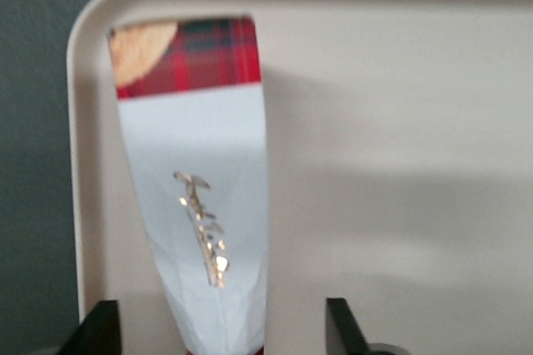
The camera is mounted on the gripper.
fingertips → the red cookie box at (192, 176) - 7.0 centimeters
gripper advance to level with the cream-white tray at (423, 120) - 4.7 centimeters
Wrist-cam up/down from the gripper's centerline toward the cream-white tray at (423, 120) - Up
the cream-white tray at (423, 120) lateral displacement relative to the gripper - Right 9.3 centimeters
